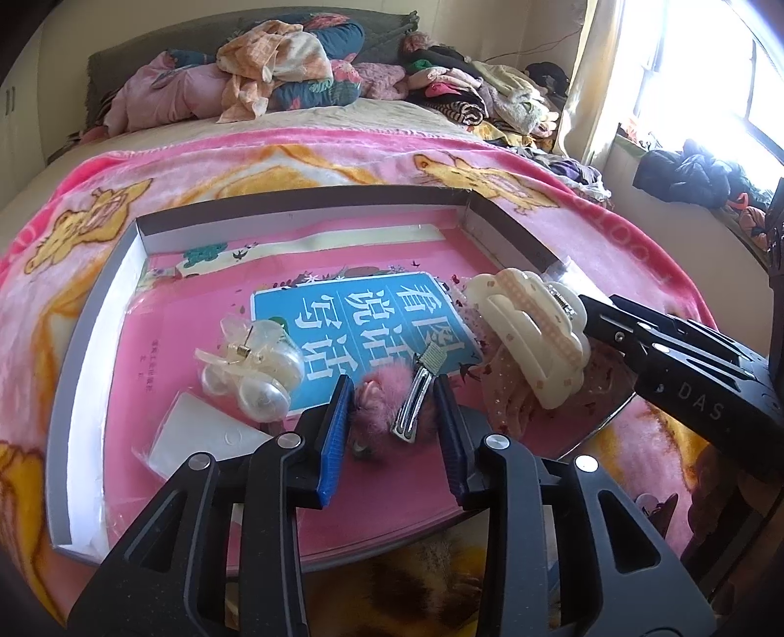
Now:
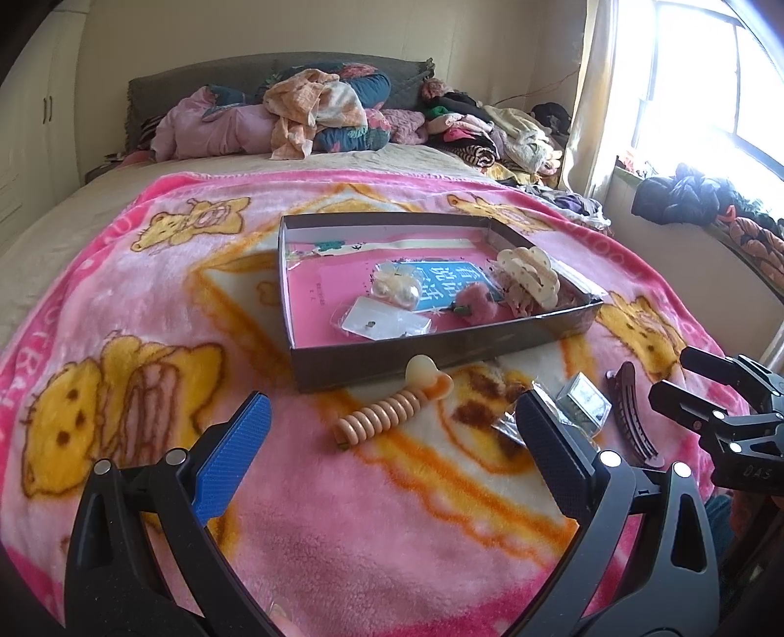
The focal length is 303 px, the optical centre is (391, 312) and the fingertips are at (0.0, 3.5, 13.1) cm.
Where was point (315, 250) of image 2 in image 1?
[179, 266]
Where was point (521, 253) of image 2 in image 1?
[512, 286]
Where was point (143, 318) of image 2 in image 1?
[4, 390]
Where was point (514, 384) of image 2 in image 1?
[464, 584]
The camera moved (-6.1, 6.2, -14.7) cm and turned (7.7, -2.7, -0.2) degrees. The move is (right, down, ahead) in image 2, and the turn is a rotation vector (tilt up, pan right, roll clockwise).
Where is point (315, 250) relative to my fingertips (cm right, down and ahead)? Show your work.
Same point in image 1: (179, 266)
Lens distortion: too large to triangulate
Estimated depth: about 34.2 cm
Right of the camera: about -8.9 cm
Down from the camera: about -7.2 cm
Offset = (right, down, depth) - fingertips = (-8.9, -7.2, 34.2) - (0.0, 3.5, 13.1) = (-8.9, -10.7, 21.1) cm
If I closed now, would that point be between the fingertips? no
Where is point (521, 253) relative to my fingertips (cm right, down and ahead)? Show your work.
Same point in image 1: (512, 286)
Lens distortion: small
With the camera's turn undone = (512, 286) rotated by (-7.7, 2.7, 0.2) degrees = (529, 327)
Shift in y = 327 - 253 = 74 px
Pixels from centre = 327 - 312 = 15 px
Depth = (focal length * move down - pixels from centre * move ahead) / shift = (303 * 6.2 - 15 * (-14.7)) / 74 = (1878.6 - (-220.5)) / 74 = 2099.1 / 74 = 28.4 cm
Right of the camera: about 13.3 cm
Down from the camera: about -5.9 cm
Offset = (right, down, depth) - fingertips = (13.3, -5.9, 28.4) - (0.0, 3.5, 13.1) = (13.3, -9.4, 15.3) cm
If I closed now, would that point be between the fingertips? no
